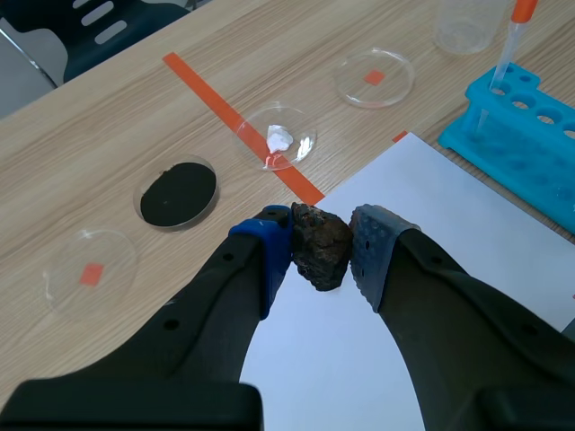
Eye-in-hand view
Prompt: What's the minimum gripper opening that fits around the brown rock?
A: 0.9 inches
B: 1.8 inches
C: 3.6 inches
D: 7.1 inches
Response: A

